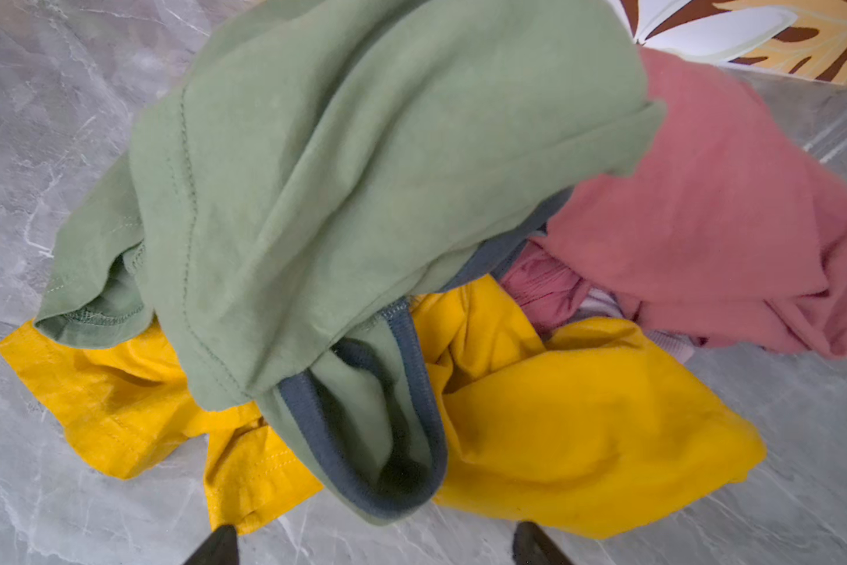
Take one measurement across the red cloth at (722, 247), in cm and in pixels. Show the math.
True span ~ 13.3 cm
Endpoints: (678, 332), (783, 134)
Apparent span = sqrt((783 - 678)**2 + (332 - 134)**2) = 224 px
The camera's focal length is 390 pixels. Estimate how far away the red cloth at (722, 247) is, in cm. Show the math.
Distance = focal length * true span / apparent span = 390 * 13.3 / 224 = 23.2 cm
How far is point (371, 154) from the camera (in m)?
0.129
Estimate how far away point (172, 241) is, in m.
0.134
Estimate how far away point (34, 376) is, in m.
0.240
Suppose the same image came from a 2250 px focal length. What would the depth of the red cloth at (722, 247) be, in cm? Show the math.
Distance = focal length * true span / apparent span = 2250 * 13.3 / 224 = 133.6 cm
